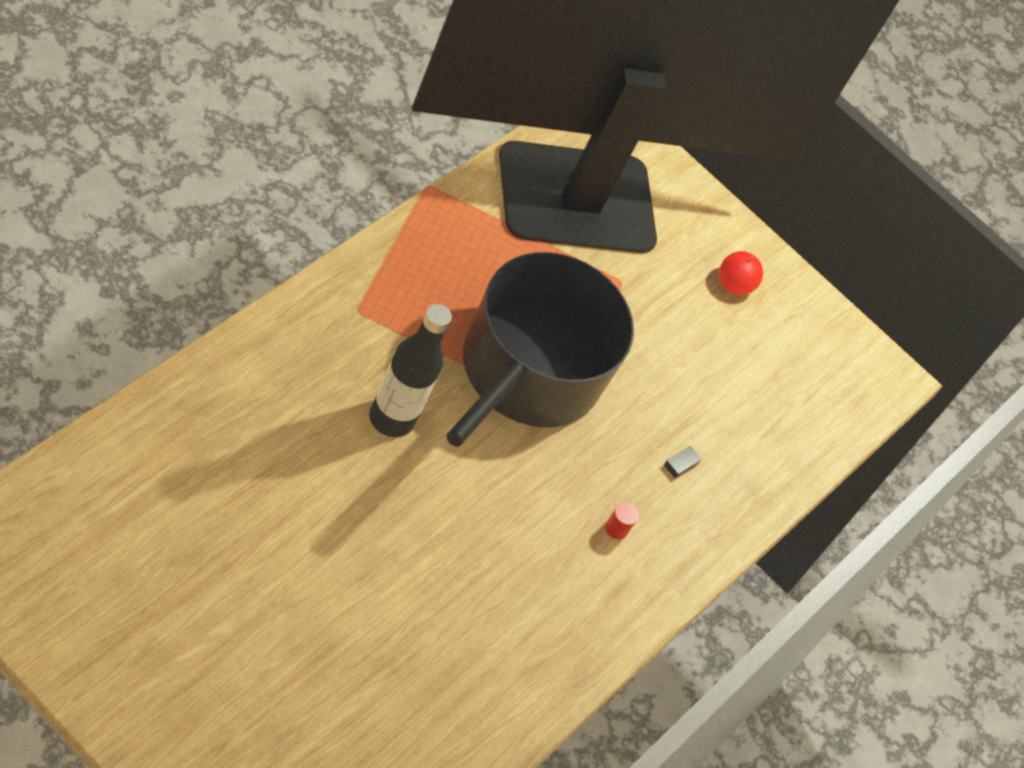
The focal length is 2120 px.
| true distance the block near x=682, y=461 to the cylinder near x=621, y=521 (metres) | 0.16 |
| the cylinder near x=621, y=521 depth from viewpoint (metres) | 2.65 |
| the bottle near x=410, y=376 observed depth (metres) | 2.56 |
